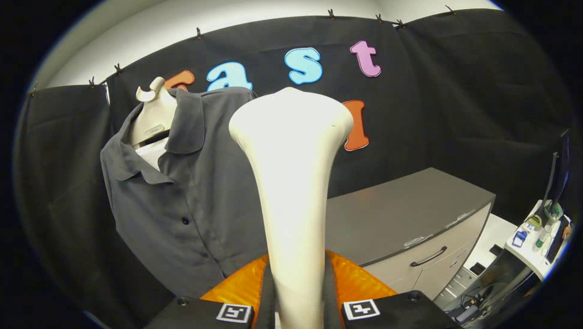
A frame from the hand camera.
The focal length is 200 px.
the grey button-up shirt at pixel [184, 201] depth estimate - 14 inches
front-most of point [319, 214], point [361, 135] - Point [319, 214]
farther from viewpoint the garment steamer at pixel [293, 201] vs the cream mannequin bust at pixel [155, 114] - The cream mannequin bust
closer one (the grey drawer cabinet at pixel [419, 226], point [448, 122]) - The grey drawer cabinet at pixel [419, 226]
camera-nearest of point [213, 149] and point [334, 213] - Point [213, 149]
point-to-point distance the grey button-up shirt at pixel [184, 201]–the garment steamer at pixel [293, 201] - 13 inches
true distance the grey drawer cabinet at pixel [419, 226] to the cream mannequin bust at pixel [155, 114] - 26 inches
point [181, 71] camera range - 34 inches
